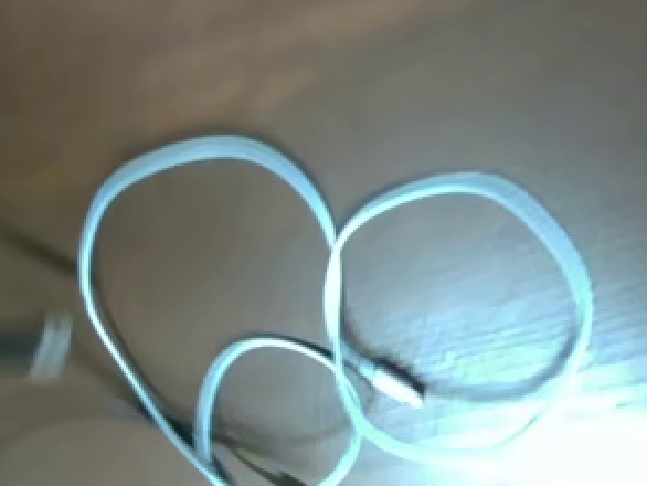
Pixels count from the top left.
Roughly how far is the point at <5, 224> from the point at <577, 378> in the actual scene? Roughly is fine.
0.27m
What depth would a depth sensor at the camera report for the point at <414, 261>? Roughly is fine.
0.29m
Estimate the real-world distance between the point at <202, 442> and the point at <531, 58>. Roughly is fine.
0.23m
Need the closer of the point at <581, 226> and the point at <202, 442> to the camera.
the point at <581, 226>
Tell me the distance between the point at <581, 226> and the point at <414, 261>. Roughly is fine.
0.07m
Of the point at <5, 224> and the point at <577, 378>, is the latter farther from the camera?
no
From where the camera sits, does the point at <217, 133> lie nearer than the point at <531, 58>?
no
